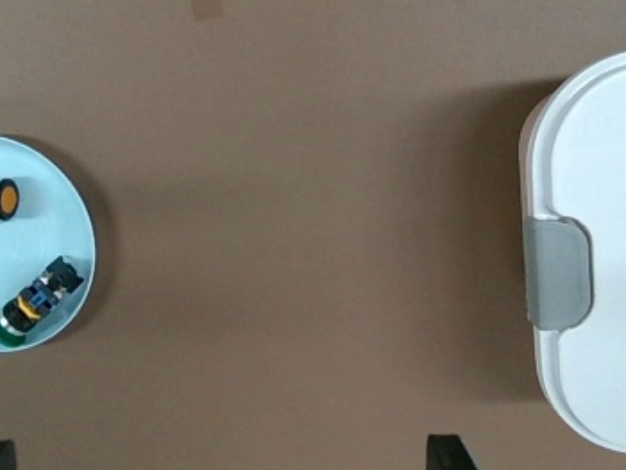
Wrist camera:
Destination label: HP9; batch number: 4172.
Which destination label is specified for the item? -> The specified destination label is HP9.
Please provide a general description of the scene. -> A brown surface is seen from above, with much of its centre empty. At the left edge, a light-blue round dish holds small items, including a multicoloured piece and a black round piece with an orange centre. At the right edge is a container with a white lid and a grey latch, and dark gripper tips appear along the bottom.
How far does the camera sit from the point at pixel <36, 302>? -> 54.3 cm
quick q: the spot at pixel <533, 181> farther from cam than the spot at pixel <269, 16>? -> no
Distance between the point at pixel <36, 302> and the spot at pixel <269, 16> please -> 29.0 cm
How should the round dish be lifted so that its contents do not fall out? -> Keep it level and lift gently.
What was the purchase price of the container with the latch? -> The photo cannot show its price.
